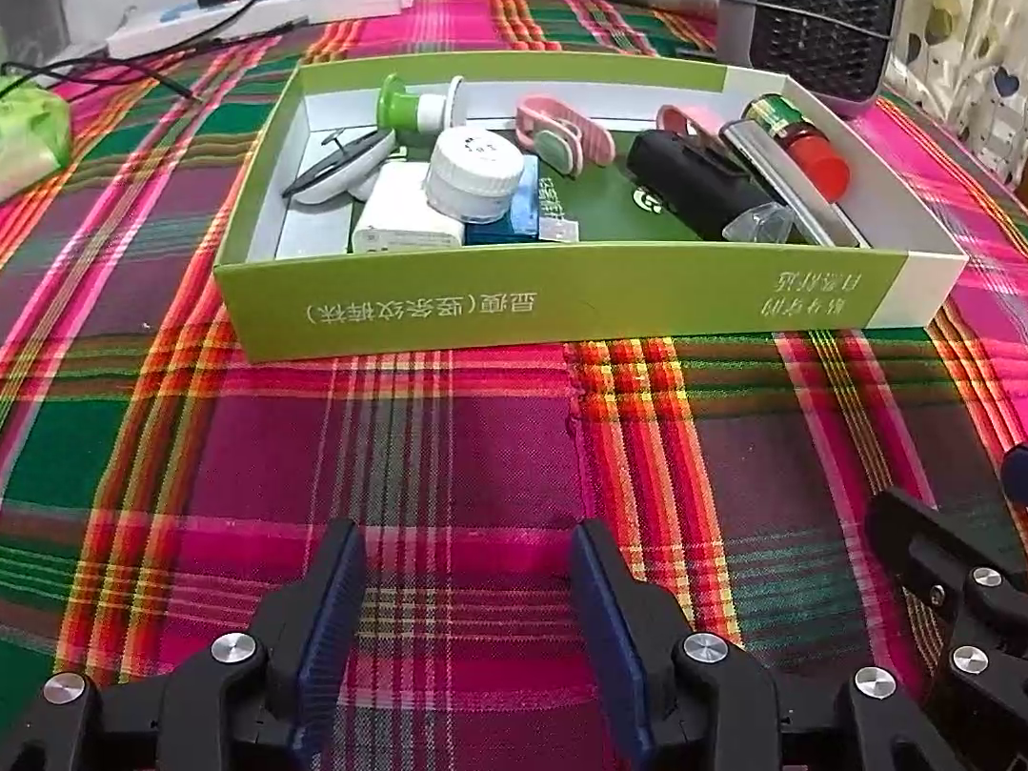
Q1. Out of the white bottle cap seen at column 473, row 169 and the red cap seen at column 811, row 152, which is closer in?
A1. The white bottle cap.

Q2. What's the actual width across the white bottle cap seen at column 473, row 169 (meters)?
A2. 0.025 m.

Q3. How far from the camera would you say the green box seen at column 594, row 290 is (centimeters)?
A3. 14.7 cm.

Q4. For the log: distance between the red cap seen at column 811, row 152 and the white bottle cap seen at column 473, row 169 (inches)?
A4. 5.8 in.

